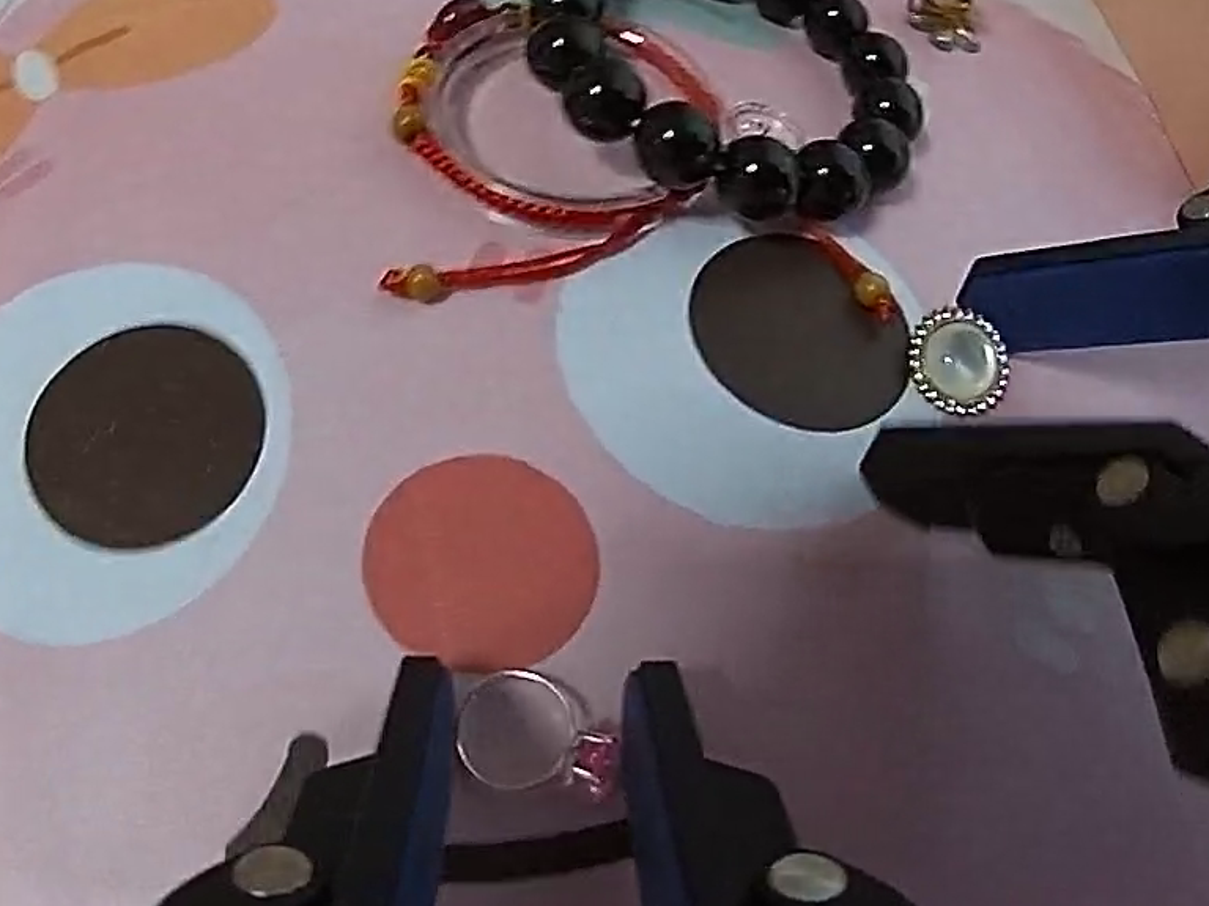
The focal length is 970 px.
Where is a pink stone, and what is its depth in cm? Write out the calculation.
Location: (521, 733)
Edges: (533, 792), (541, 676)
Apparent size = sqrt((541 - 533)^2 + (792 - 676)^2) = 116 px
Actual size: about 1.6 cm
Distance = focal length * actual size / apparent size = 970 * 1.6 / 116 = 13.4 cm
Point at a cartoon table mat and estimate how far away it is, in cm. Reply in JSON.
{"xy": [151, 203], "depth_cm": 16.9}
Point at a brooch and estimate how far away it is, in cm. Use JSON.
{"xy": [962, 360], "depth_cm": 16.0}
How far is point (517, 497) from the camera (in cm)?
14.5
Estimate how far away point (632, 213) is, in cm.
16.9
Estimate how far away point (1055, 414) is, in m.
0.158
